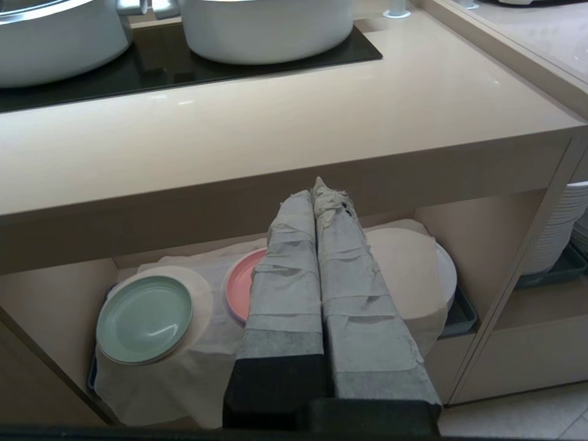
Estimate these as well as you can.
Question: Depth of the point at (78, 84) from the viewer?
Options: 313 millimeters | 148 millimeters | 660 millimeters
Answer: 660 millimeters

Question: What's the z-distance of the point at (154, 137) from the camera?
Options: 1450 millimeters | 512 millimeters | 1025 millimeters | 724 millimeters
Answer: 512 millimeters

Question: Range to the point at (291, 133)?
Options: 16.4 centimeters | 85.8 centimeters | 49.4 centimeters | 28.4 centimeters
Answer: 49.4 centimeters

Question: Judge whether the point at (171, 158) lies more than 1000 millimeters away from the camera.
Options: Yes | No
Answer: No

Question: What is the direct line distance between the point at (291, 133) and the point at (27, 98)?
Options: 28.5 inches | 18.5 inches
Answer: 18.5 inches

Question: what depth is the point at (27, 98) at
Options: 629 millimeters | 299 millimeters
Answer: 629 millimeters

